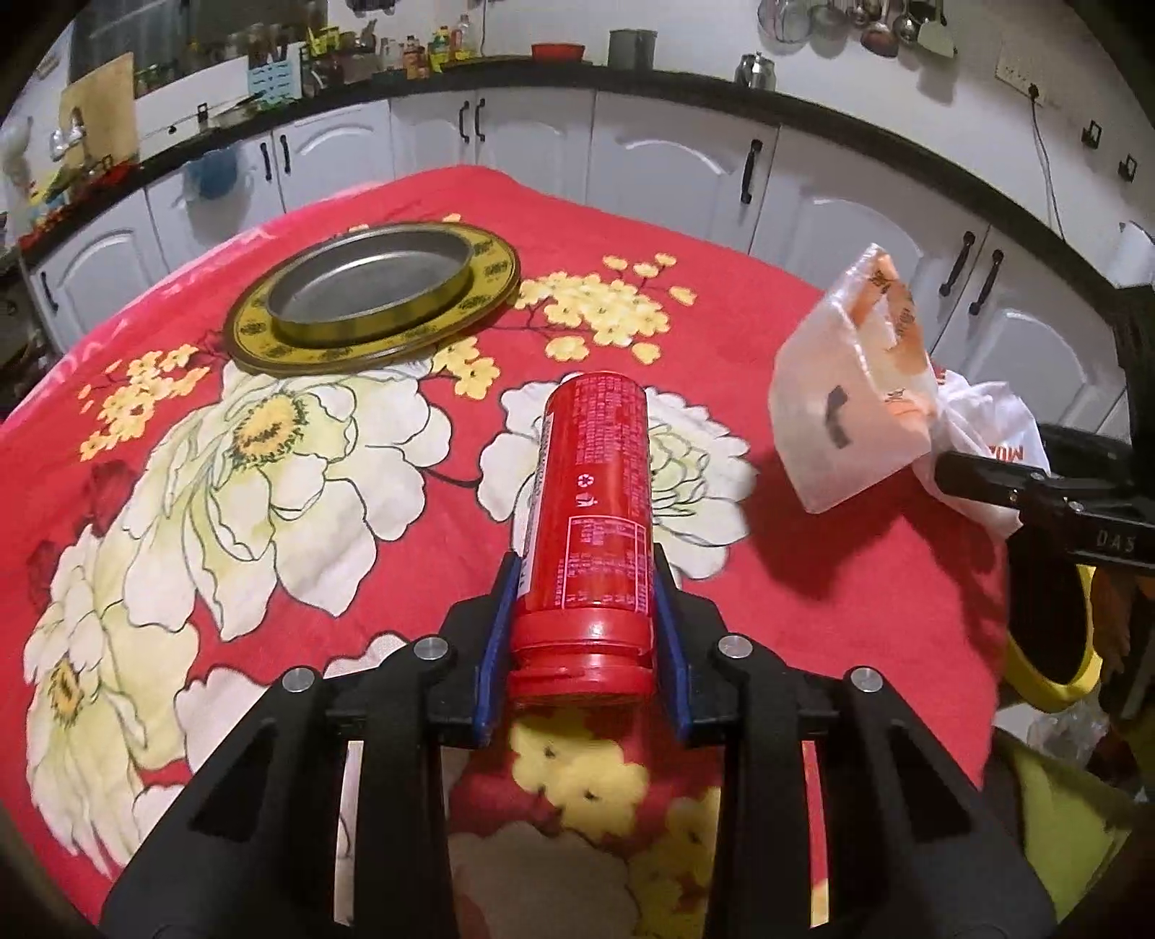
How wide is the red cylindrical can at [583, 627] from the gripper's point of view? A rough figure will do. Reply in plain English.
Close to 1 in.
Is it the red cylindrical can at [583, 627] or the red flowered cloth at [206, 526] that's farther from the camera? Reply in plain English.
The red flowered cloth, by depth.
